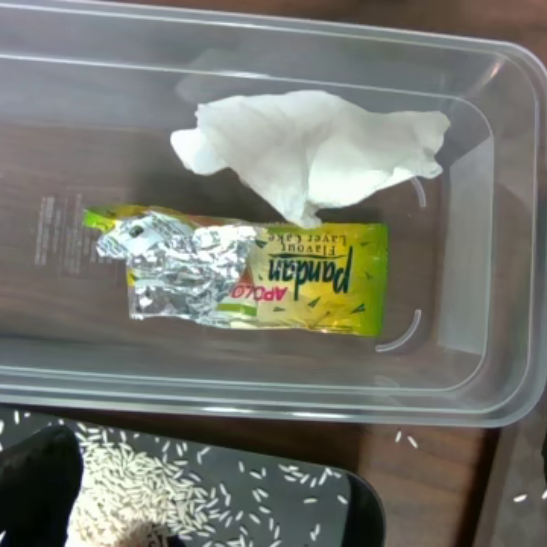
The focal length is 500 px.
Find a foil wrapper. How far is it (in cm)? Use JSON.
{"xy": [186, 259], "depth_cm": 22.0}
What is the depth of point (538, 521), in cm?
25.3
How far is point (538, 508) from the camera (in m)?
0.254
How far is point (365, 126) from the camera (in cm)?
20.4
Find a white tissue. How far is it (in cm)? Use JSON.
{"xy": [318, 152], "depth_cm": 20.6}
